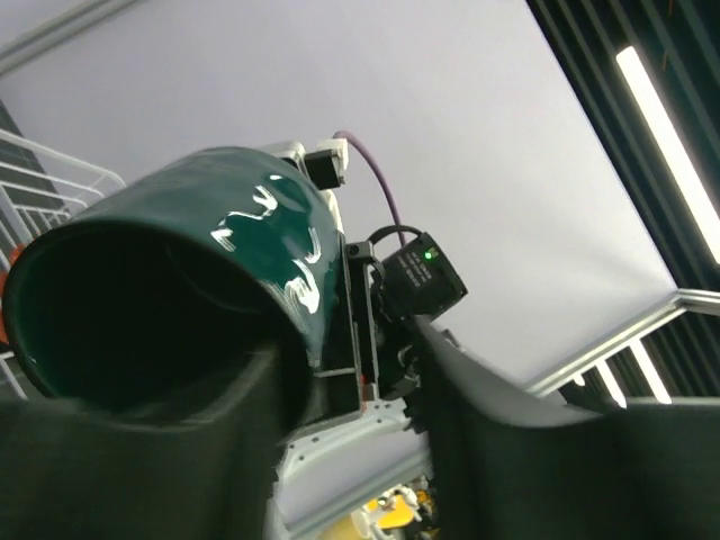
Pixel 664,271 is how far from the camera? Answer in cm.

Approximately 87.3 centimetres.

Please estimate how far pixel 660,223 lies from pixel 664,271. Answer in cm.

Approximately 215.3 centimetres.

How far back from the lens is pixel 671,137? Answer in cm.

Approximately 215.2 centimetres.

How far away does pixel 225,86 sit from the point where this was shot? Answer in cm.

Approximately 80.0 centimetres.

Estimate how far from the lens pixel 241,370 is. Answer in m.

Approximately 0.098 metres.

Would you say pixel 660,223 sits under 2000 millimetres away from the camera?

No.

